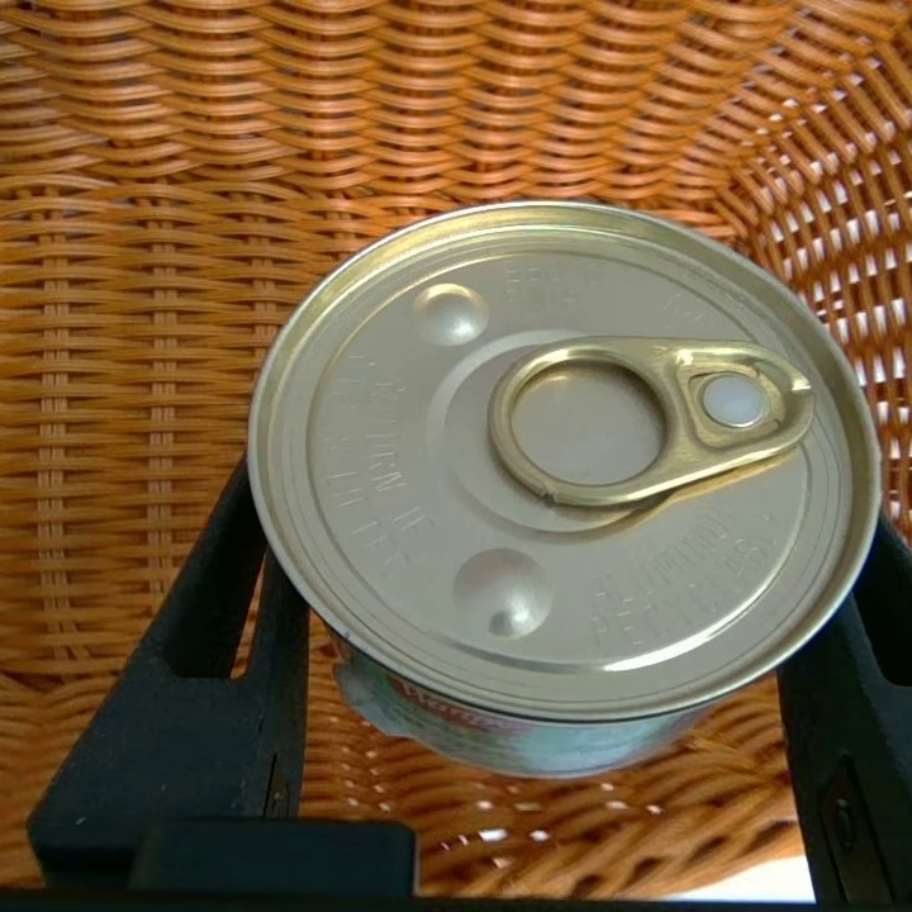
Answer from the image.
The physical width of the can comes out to 6.9 cm.
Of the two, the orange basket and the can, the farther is the orange basket.
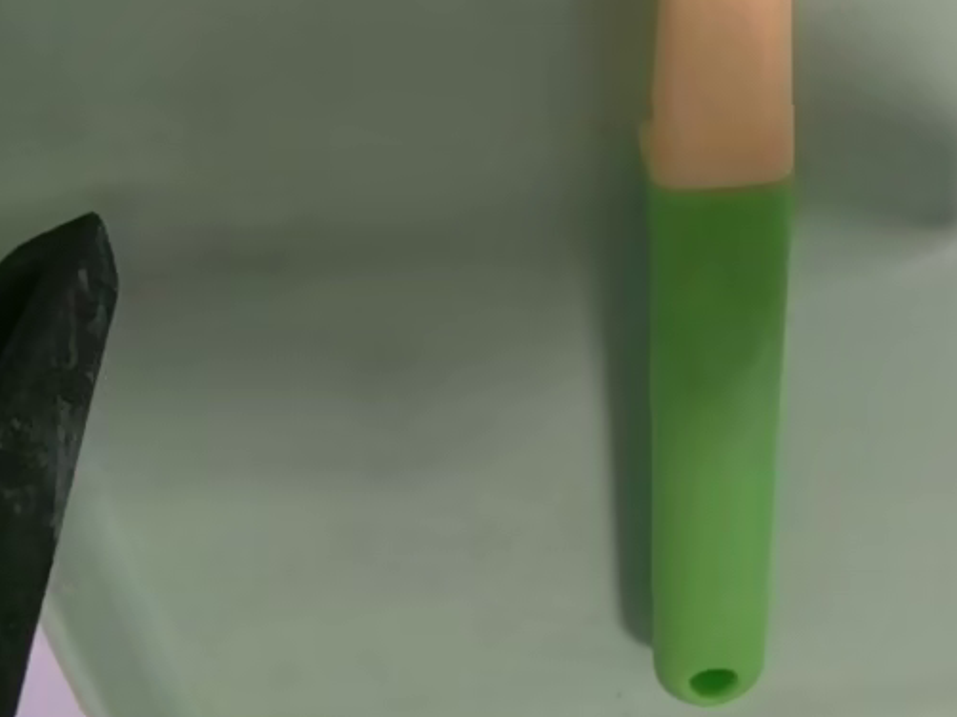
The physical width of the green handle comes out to 1.4 cm.
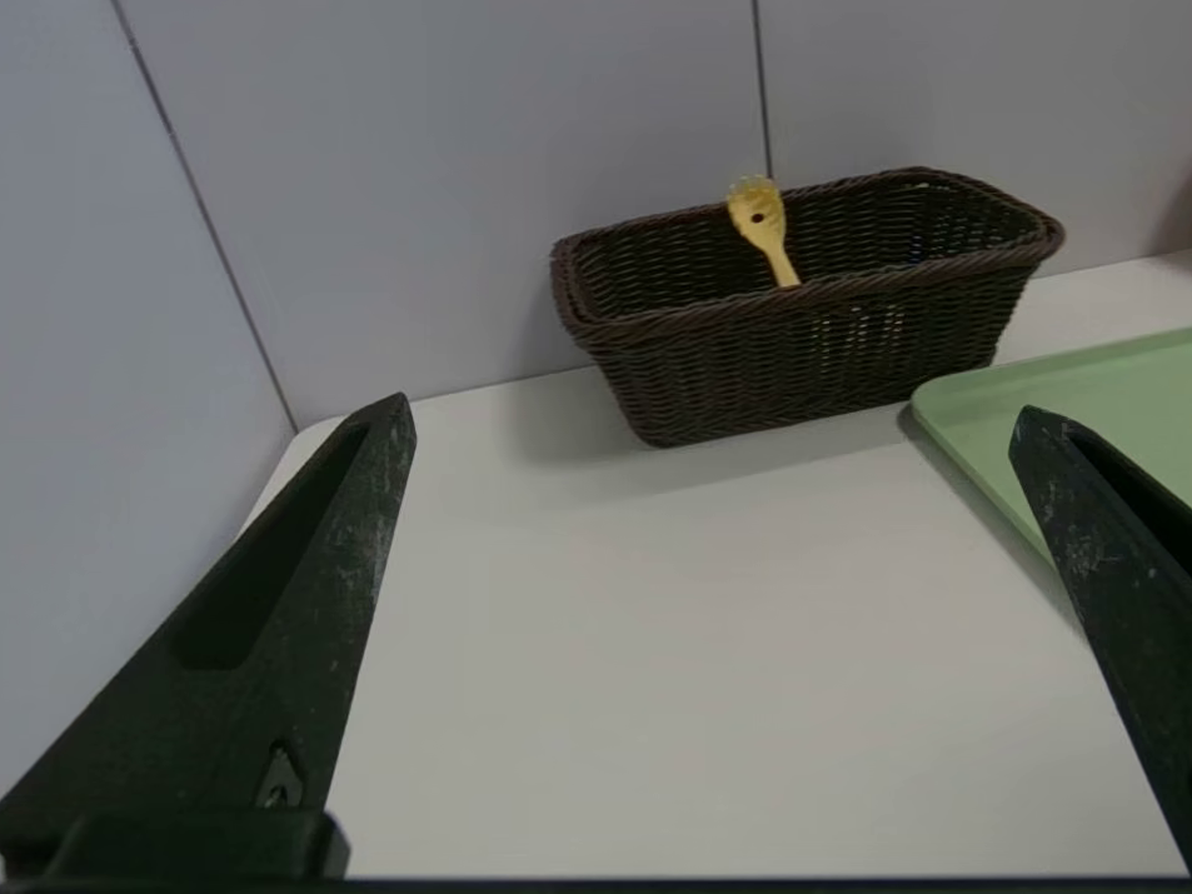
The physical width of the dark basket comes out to 25.8 cm.
